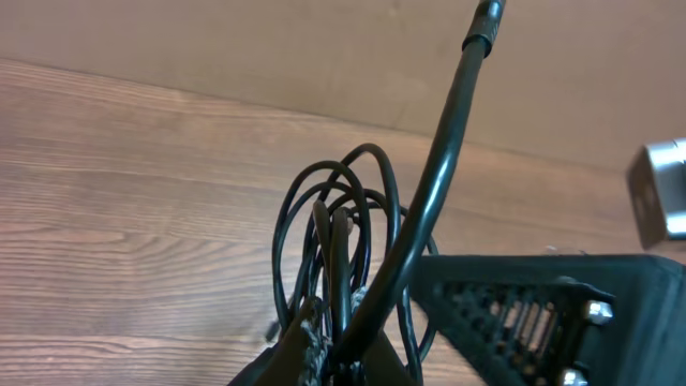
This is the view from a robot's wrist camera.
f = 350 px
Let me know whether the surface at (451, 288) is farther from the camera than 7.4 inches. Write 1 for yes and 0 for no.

0

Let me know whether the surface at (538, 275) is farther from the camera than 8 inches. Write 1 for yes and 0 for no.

0

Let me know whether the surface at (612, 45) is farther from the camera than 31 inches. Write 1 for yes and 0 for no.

0

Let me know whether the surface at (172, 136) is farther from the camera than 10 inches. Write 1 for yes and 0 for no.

1

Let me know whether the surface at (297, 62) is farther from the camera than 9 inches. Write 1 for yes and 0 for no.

1

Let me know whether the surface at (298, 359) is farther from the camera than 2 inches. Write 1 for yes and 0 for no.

1

